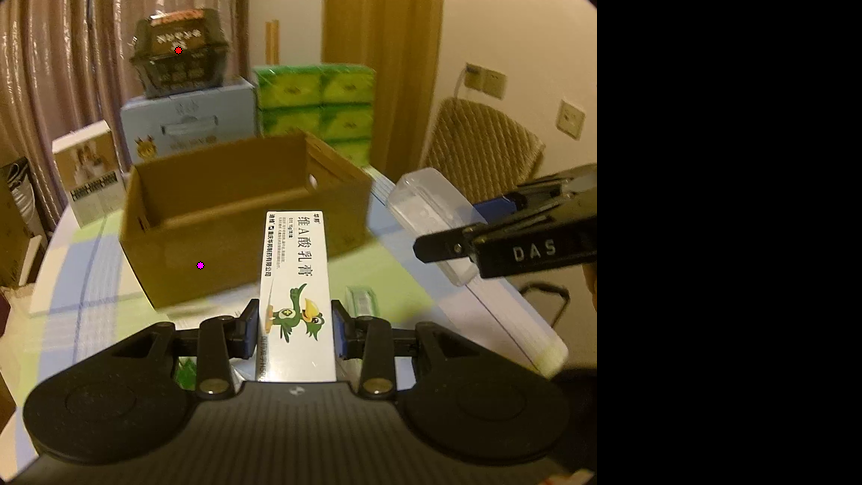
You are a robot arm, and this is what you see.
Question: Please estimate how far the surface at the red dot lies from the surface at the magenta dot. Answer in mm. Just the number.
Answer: 400

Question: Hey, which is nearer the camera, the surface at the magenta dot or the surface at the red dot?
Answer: surface at the magenta dot

